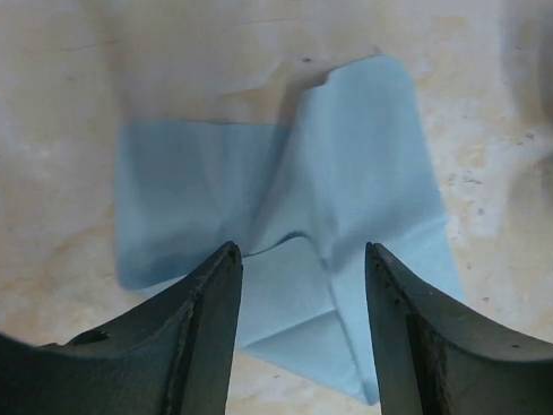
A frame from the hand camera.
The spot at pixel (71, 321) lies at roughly 17 centimeters from the camera.
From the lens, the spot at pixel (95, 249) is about 17 centimeters away.
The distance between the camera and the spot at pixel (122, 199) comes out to 16 centimeters.
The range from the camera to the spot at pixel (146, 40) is 15 centimeters.
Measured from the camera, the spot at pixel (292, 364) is 18 centimeters away.
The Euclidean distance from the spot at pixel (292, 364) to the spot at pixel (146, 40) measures 14 centimeters.
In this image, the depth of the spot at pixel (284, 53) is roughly 15 centimeters.
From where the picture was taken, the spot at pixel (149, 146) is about 16 centimeters away.
